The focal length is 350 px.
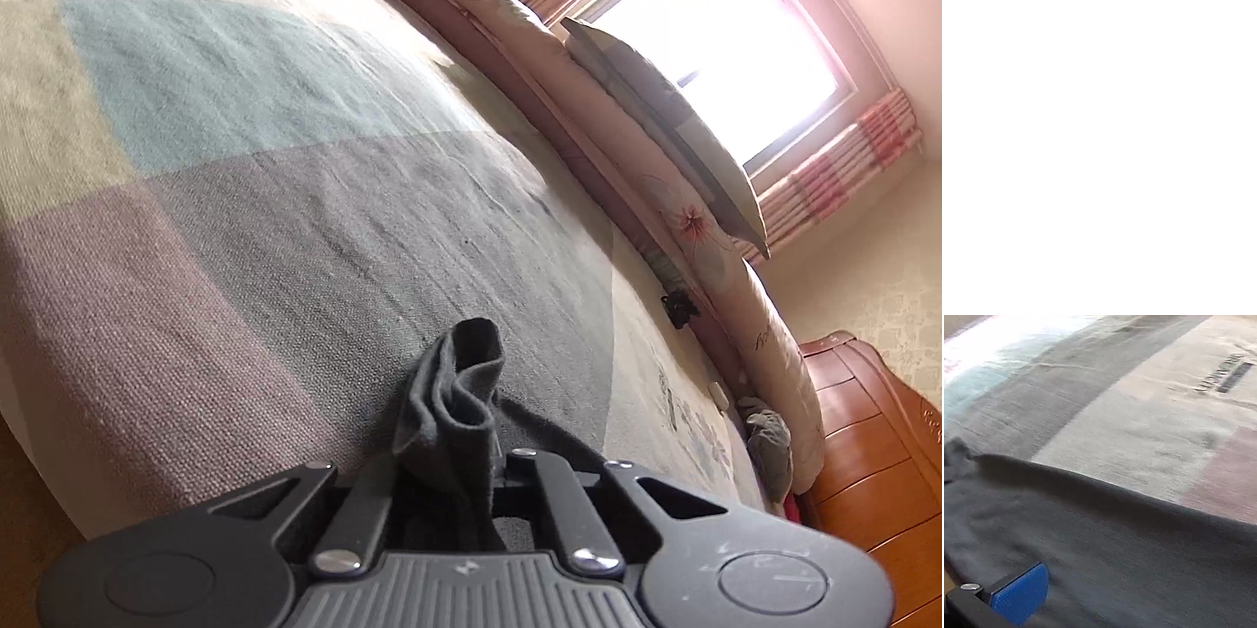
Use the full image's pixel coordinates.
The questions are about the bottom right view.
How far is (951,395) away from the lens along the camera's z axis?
2.003 ft

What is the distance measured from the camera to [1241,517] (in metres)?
0.237

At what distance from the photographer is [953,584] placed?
0.283 m

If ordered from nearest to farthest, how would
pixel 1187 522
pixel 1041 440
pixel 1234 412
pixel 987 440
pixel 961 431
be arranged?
1. pixel 1187 522
2. pixel 1234 412
3. pixel 1041 440
4. pixel 987 440
5. pixel 961 431

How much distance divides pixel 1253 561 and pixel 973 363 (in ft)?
2.313

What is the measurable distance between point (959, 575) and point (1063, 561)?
107mm

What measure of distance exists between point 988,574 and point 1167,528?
0.482 feet

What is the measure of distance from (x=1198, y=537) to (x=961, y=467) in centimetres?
29.4

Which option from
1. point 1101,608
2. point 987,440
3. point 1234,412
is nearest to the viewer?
point 1101,608

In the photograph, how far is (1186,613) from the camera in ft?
0.622

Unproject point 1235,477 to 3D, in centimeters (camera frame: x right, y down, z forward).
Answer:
(10.6, 0.5, 26.7)

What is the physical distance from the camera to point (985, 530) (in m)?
0.308

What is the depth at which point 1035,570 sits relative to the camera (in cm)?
12.8

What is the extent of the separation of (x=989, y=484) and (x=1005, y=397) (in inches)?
8.08

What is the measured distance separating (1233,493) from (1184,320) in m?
0.397

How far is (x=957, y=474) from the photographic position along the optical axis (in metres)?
0.393

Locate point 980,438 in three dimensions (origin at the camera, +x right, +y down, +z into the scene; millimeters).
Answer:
(-159, -44, 446)

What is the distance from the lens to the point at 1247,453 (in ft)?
0.925

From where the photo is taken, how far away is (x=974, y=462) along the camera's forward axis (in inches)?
15.50

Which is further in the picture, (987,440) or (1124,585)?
(987,440)

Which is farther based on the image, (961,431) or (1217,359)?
(961,431)

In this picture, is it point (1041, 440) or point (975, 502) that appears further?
point (1041, 440)

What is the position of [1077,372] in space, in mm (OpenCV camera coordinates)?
(-36, -140, 495)
